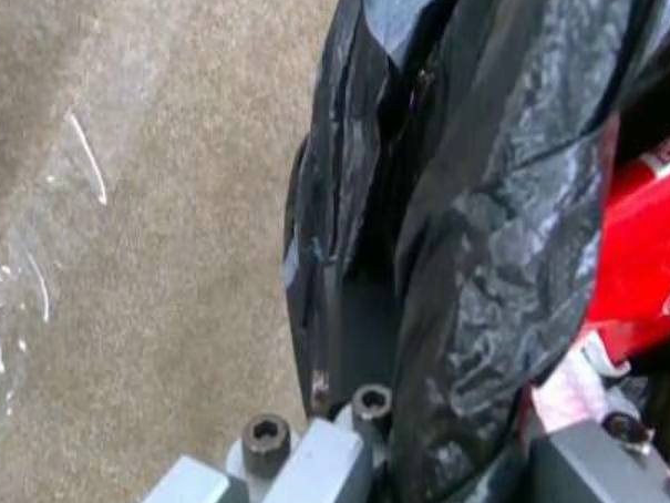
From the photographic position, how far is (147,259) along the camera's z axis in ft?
1.360

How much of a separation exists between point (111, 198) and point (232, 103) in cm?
11.6

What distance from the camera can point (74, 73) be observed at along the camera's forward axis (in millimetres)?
422

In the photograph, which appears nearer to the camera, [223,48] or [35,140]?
[35,140]

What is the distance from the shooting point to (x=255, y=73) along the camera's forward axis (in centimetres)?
48.0

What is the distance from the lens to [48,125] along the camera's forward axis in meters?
0.407

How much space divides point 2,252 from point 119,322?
0.084 m

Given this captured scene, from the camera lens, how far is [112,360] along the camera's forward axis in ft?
1.286

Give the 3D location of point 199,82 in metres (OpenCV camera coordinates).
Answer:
(-0.112, -0.105, 0.459)

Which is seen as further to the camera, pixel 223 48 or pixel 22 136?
pixel 223 48

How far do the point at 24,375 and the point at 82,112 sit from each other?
15.1 centimetres

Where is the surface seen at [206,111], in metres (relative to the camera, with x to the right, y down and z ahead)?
(-0.106, -0.087, 0.457)

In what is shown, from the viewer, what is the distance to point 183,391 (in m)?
0.403

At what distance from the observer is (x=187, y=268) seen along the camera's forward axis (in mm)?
424

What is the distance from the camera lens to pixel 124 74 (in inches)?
17.20

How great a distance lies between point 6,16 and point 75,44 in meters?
0.048

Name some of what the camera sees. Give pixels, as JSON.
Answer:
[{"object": "bag", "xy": [488, 152]}]

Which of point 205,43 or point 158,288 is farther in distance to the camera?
point 205,43
